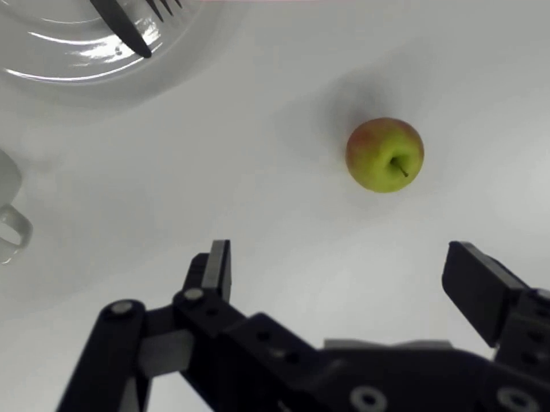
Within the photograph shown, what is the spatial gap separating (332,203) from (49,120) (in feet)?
0.913

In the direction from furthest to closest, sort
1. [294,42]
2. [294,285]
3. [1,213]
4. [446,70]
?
[294,285] → [446,70] → [294,42] → [1,213]

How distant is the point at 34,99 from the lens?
1.081 ft

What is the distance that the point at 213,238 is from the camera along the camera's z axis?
402mm

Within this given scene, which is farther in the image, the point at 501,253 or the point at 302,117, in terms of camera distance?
the point at 501,253

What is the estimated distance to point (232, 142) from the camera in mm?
372

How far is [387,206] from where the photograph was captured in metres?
0.426

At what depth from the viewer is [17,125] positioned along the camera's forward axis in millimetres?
335

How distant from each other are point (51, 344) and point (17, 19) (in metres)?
0.319

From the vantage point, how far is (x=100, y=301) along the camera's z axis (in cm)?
40.4

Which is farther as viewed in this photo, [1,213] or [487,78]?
[487,78]

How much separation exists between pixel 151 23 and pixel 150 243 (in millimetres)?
204

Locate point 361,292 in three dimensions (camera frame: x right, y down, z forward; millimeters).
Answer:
(99, 100, 458)

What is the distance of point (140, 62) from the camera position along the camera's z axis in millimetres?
319

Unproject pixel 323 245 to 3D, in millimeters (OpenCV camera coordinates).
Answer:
(53, 43, 428)

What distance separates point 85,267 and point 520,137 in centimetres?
47.1

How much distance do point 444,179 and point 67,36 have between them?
1.255 feet

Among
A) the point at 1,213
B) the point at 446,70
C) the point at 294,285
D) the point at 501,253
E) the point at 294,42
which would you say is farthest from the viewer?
the point at 501,253

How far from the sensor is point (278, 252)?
1.381 feet

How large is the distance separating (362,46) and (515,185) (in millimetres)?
236

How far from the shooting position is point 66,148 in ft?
1.142

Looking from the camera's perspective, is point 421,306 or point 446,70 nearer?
point 446,70

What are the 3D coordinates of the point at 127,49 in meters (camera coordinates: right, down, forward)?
(-0.121, -0.128, 0.316)
